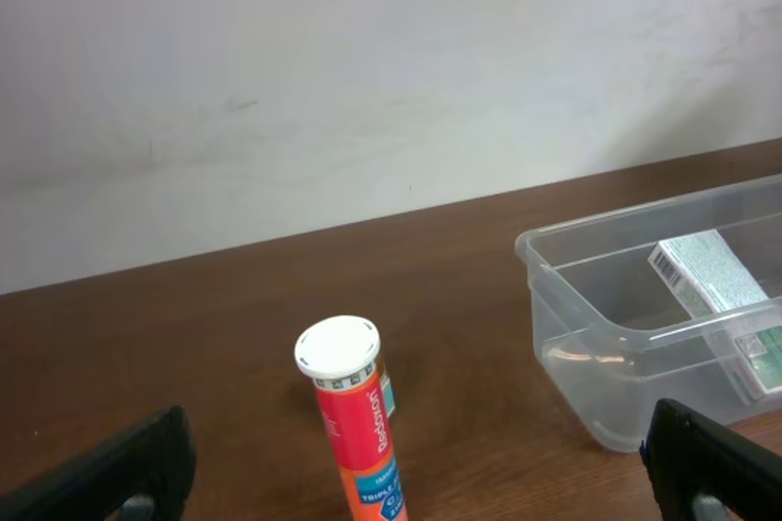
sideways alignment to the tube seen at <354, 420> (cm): left 2.7
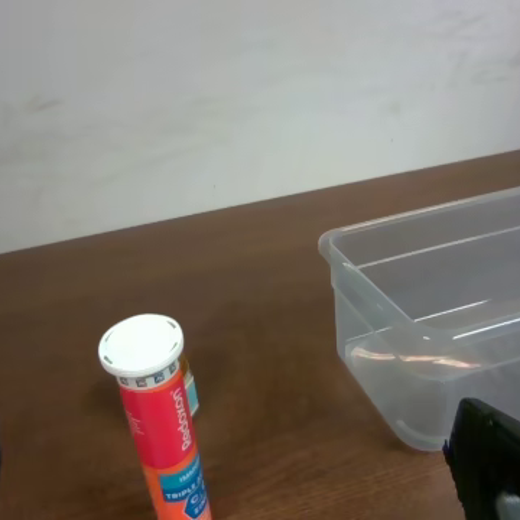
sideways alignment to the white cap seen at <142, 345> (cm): left 3.2
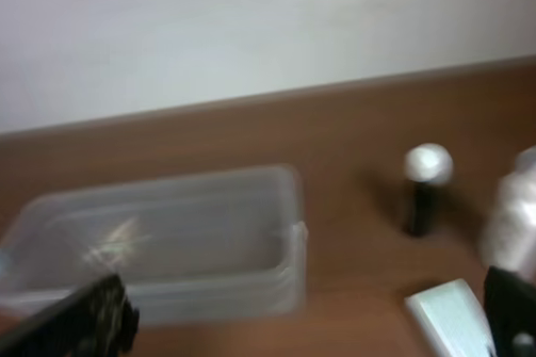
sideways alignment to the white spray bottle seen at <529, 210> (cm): right 20.2
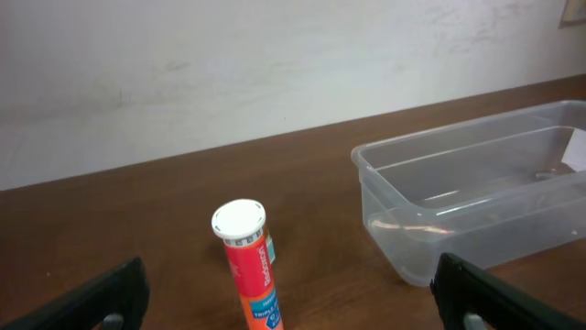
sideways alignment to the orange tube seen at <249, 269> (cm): left 2.8
